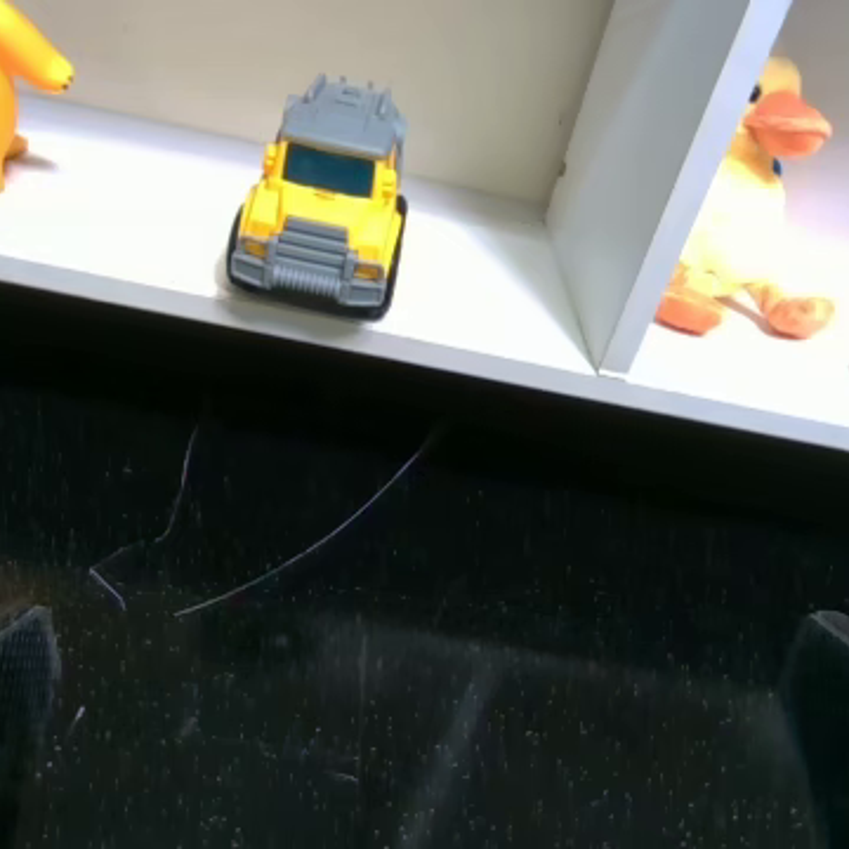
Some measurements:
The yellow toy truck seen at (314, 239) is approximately 5.1 cm in width.
